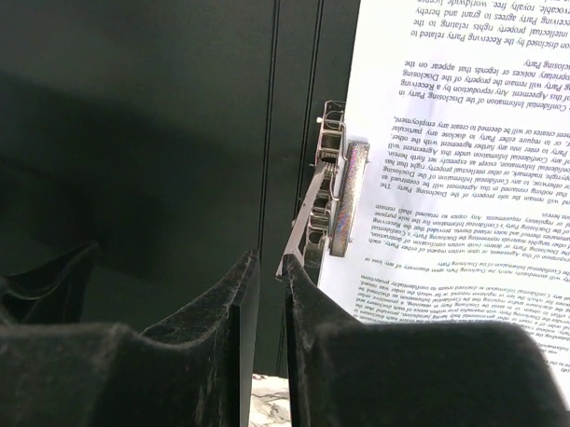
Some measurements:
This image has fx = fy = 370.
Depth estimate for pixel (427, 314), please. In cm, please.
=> About 23.3 centimetres from the camera.
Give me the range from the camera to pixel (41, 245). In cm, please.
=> Looks like 24.0 centimetres.
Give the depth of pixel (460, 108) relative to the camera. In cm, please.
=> The camera is 17.0 centimetres from pixel (460, 108).
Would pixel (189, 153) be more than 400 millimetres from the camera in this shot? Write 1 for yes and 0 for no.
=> 0
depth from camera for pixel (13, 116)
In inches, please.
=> I'd say 7.9 inches.
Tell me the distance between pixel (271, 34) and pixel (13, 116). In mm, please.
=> Close to 152 millimetres.
